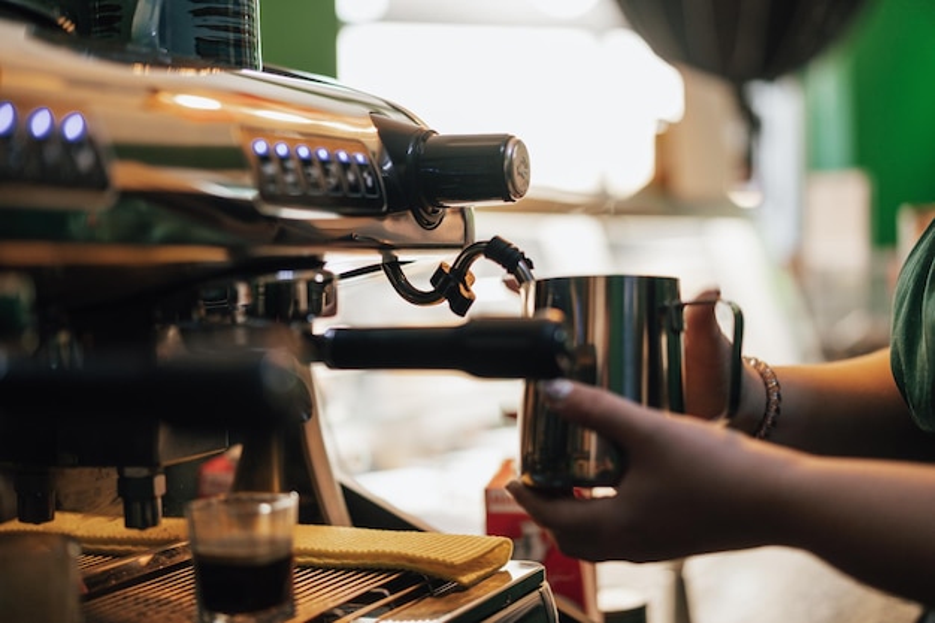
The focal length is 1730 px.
Order the beaded bracelet near [769, 396] and the metal milk pitcher near [610, 362] by distance to the camera: which is closest? Answer: the metal milk pitcher
Sanity check: how long is the black knob near [450, 168] really? Answer: 79 millimeters
distance from the steam wand near [460, 275] to the metal milk pitcher near [610, 362]? Answer: 141 millimeters
